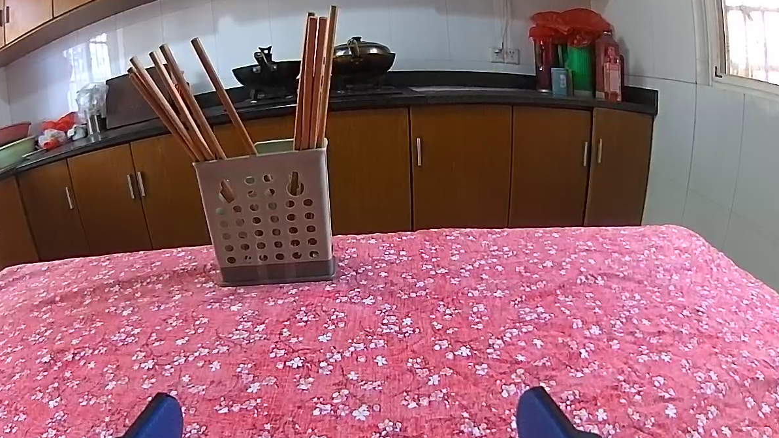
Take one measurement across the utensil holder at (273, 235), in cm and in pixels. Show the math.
Actual size ≈ 12.9 cm
Opposite edges: (206, 218), (329, 208)
Apparent size = sqrt((329 - 206)^2 + (218 - 208)^2) = 123 px
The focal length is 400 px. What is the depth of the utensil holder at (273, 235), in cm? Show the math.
Distance = focal length * actual size / apparent size = 400 * 12.9 / 123 = 42.0 cm
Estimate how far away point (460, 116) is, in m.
1.414
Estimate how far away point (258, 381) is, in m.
0.293
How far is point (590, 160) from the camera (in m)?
1.466
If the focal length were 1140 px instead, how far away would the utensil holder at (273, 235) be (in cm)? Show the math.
Distance = focal length * actual size / apparent size = 1140 * 12.9 / 123 = 119.6 cm
